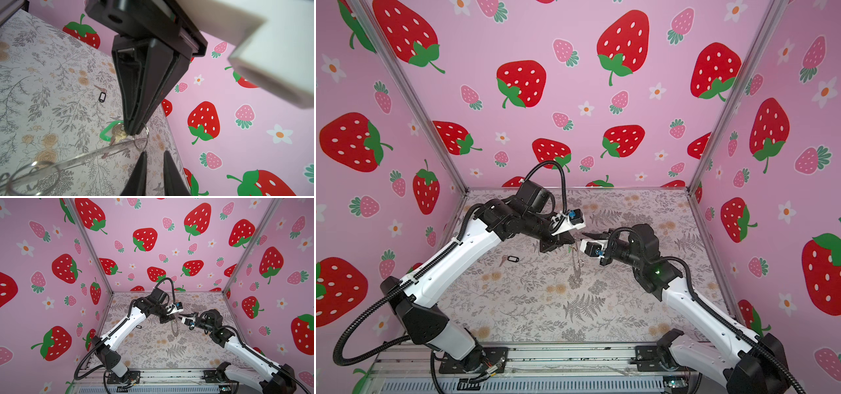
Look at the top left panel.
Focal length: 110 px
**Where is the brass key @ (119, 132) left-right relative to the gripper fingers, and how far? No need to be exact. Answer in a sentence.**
Centering the tool tip on the brass key @ (119, 132) calls for a sideways translation of 4 cm to the left.

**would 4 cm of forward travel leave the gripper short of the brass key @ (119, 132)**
no

